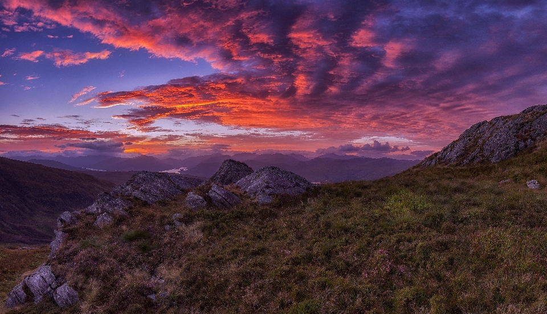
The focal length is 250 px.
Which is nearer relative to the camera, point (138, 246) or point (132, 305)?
point (132, 305)

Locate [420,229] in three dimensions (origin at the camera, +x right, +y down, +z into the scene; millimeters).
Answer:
(8006, 3949, 13375)

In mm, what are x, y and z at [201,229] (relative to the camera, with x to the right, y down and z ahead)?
(-5440, 5462, 18500)

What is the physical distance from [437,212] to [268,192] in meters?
14.3

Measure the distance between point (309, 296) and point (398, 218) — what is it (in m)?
8.05

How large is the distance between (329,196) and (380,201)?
15.5 feet

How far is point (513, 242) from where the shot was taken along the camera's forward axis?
412 inches

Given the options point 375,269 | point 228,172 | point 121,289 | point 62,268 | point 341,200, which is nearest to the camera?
point 375,269

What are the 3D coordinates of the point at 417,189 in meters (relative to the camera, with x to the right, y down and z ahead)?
(12.46, 2.81, 21.22)

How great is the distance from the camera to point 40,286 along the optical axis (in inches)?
581

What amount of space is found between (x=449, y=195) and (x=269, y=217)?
14.1 m

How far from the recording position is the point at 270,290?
35.4 feet

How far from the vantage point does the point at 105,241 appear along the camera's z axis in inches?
675

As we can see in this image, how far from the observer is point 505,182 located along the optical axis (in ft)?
70.0

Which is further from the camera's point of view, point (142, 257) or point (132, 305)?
point (142, 257)

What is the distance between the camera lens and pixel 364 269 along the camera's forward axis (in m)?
10.9

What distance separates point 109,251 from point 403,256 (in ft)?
57.4

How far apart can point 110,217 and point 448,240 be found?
2391 cm

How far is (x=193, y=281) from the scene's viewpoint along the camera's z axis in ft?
41.6

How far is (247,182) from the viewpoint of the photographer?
29156 mm

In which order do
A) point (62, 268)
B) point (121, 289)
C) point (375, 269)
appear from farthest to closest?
point (62, 268)
point (121, 289)
point (375, 269)

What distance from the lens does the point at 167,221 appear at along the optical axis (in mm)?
20328

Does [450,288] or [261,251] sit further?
[261,251]
